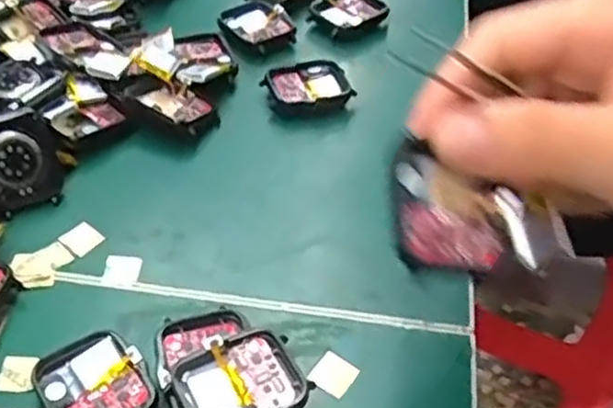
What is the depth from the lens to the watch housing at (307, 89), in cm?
38.9
